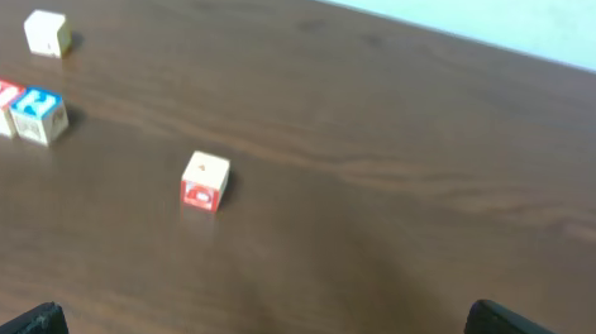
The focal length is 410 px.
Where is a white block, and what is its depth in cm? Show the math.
Position in the image: (38, 108)
Opposite edges: (19, 133), (59, 97)
Apparent span = sqrt((59 - 19)^2 + (133 - 97)^2) = 54 px
Real span ≈ 4.5 cm
Depth = focal length * real span / apparent span = 410 * 4.5 / 54 = 34.2 cm
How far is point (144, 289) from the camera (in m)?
0.277
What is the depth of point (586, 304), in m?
0.336
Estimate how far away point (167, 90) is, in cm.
40.9
